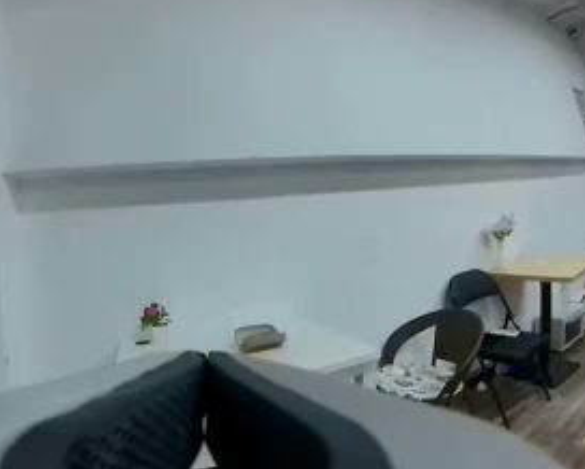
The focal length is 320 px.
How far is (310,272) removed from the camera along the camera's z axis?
163.2cm

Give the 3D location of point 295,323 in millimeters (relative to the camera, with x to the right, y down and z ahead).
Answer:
(21, 388, 1433)

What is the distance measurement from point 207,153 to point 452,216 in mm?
1609

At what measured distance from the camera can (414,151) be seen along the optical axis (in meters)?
1.753

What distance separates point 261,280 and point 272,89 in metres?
0.896

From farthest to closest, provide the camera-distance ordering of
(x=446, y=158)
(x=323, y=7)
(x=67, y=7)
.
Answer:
(x=446, y=158) > (x=323, y=7) > (x=67, y=7)

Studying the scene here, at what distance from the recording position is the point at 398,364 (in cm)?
178.6

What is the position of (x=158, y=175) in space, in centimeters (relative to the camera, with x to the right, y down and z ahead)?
(-59.0, -25.8, 133.4)

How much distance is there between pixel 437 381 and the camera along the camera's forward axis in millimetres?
1513

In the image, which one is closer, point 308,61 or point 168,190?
point 168,190

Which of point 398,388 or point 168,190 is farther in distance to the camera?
point 398,388

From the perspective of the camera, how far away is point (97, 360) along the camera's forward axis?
1.200 metres

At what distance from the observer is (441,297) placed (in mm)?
2009

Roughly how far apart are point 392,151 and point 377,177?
0.191 metres

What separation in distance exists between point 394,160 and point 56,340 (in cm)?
193.4

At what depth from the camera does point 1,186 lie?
3.006 feet

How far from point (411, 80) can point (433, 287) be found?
1.215 metres

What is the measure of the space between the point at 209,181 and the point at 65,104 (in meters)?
0.723

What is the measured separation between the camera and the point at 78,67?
1050 millimetres

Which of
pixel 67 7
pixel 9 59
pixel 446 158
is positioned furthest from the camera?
pixel 446 158

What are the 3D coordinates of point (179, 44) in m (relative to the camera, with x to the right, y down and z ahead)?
(-0.479, -0.861, 1.245)

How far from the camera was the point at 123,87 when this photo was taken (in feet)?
3.722
